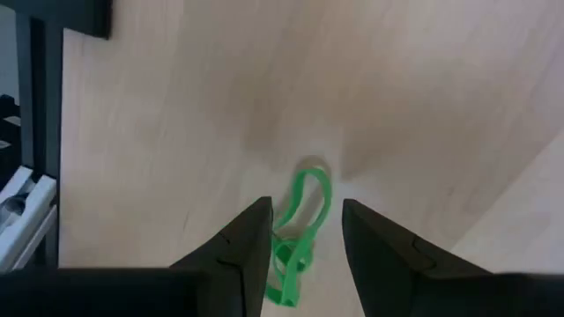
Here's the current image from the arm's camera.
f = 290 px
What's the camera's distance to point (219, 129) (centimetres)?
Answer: Maybe 12.0cm.
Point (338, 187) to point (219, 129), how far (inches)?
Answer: ~2.2in
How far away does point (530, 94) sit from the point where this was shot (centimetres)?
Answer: That's 9.8cm.
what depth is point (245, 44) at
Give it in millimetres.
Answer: I'd say 104mm.
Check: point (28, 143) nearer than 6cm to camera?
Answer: no
